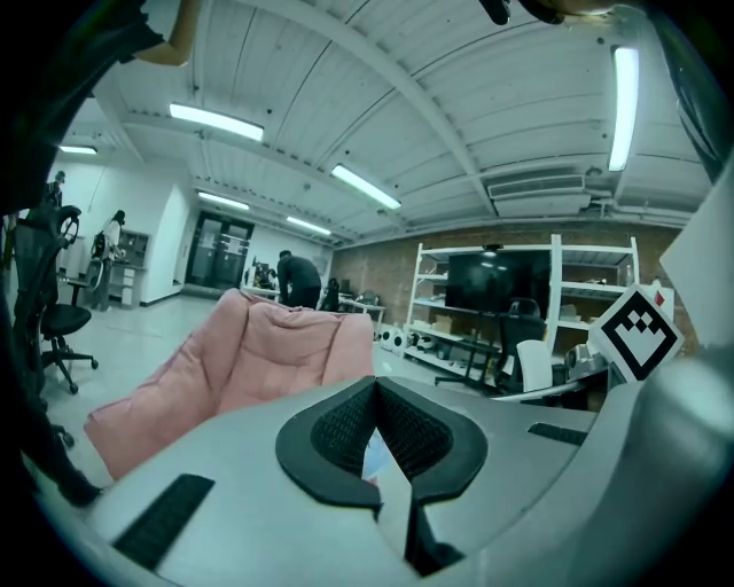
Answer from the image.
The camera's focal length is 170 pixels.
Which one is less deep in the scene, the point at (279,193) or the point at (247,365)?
The point at (247,365).

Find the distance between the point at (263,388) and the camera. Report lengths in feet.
Around 1.6 feet.

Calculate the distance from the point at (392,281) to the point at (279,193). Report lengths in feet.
Around 10.8 feet.

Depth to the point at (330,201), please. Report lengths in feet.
Around 11.5 feet.

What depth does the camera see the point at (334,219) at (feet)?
Around 14.7 feet.

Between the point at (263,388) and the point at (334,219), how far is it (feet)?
Around 15.4 feet.

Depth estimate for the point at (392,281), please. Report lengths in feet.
Around 13.1 feet.

